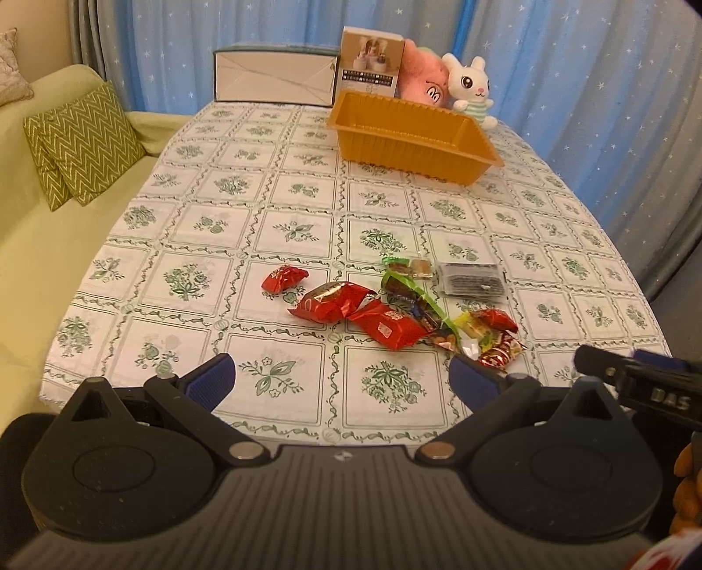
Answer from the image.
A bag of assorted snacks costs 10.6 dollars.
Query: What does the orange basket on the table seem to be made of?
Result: It seems to be made of plastic.
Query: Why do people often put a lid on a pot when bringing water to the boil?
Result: A lid keeps the heat in, so the water boils faster.
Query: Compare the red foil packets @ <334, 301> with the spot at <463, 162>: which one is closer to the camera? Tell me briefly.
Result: The closer one is the red foil packets @ <334, 301>.
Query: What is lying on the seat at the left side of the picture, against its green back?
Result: A green zigzag-patterned cushion
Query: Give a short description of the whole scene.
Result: A table with a floral-patterned cloth holds a scatter of small wrapped packets, with an empty orange basket, boxes and plush toys further back. Black robot arms are at the near edge, a pale green sofa is on the left, and blue and grey starry curtains hang behind.
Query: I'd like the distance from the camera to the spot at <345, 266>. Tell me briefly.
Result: Somewhere near 34.8 centimeters.
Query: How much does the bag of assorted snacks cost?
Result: The bag of assorted snacks costs 10.6 dollars.
